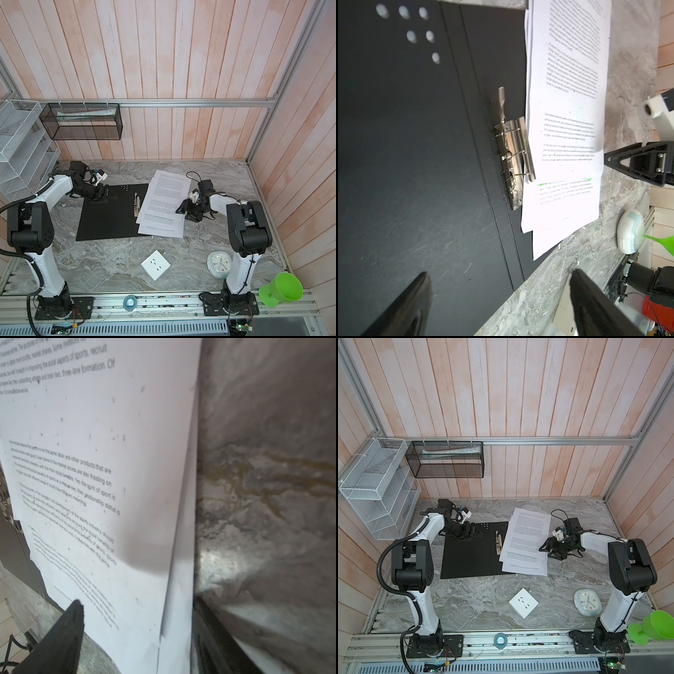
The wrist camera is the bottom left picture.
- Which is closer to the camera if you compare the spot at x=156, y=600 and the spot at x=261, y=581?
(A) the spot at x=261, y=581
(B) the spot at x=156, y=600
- (A) the spot at x=261, y=581
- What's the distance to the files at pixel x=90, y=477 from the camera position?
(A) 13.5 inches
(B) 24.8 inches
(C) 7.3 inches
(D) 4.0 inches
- (D) 4.0 inches
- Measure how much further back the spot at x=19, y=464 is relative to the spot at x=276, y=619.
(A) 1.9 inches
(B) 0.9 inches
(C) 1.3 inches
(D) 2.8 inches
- (D) 2.8 inches
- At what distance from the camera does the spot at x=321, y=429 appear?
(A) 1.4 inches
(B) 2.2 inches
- (B) 2.2 inches
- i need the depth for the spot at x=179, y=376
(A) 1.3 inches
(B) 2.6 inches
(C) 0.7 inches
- (B) 2.6 inches
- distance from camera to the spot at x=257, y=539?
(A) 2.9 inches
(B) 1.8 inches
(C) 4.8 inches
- (A) 2.9 inches
